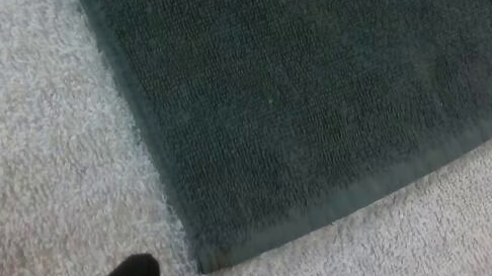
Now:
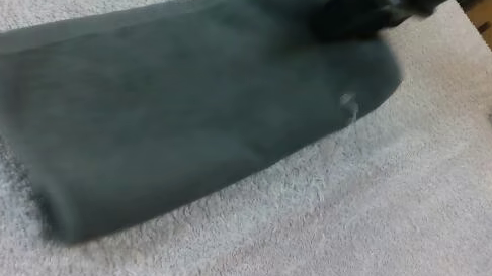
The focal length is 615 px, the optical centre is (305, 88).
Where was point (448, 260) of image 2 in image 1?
out of view
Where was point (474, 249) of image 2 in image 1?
out of view
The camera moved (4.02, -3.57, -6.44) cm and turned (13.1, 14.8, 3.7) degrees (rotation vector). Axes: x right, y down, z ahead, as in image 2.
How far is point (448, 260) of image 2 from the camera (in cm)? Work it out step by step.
Same point in image 1: out of view, so can't triangulate
Estimated depth ≈ 48.9 cm
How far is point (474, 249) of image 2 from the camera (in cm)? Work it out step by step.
Same point in image 1: out of view, so can't triangulate
Estimated depth ≈ 51.3 cm
